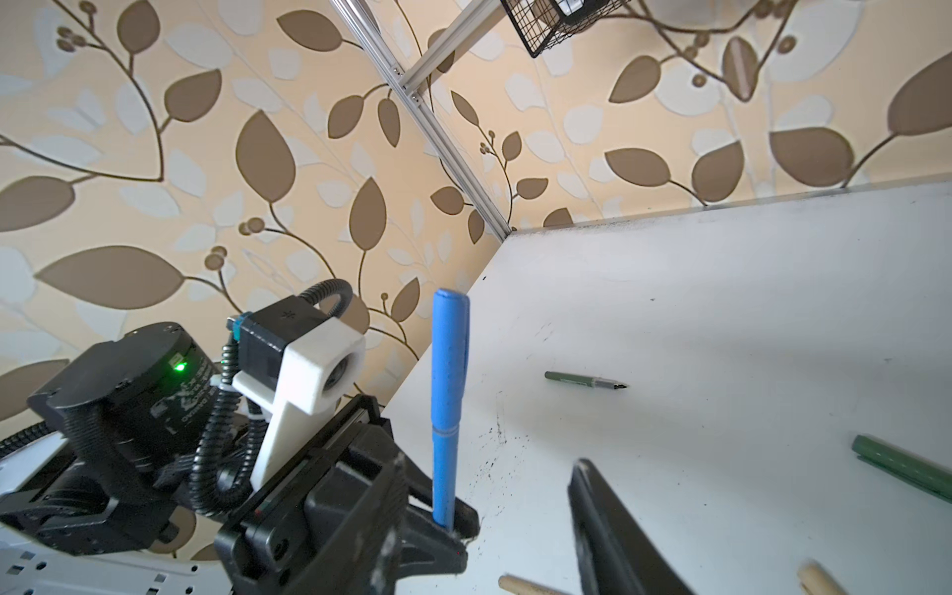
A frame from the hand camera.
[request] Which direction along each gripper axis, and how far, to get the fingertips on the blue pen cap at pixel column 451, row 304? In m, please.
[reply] left by 0.011 m, then up by 0.033 m, then forward by 0.036 m
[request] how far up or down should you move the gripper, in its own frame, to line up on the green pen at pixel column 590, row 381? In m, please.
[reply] down by 0.213 m
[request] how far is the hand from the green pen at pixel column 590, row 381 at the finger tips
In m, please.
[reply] 0.379 m
